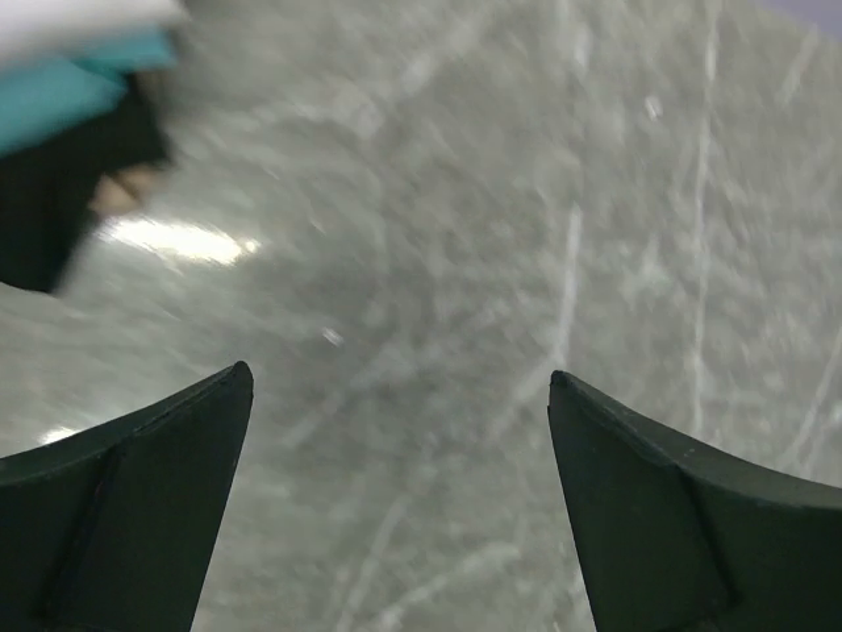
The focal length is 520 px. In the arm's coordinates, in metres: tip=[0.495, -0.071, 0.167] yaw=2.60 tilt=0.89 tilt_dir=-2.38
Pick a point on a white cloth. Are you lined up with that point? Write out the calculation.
White cloth: at (36, 26)
Where the gripper would land if lowered straight down: (329, 341)
Error right in the image ≈ -0.113 m
Error up in the image ≈ 0.116 m
Image right, in the arm's axes = (cos(yaw), sin(yaw)) = (cos(2.60), sin(2.60)) = (-0.857, 0.516)
Image up, in the arm's axes = (-sin(yaw), cos(yaw)) = (-0.516, -0.857)
Move = error right × image right + error up × image up = -0.113 × (-0.857, 0.516) + 0.116 × (-0.516, -0.857) = (0.037, -0.158) m
New position = tip + move = (0.495, -0.071) + (0.037, -0.158) = (0.532, -0.229) m
Distance to move = √(0.037² + (-0.158)²) = 0.162 m
Lined up (within 0.02 m)? 0.162 ≥ 0.02, so no
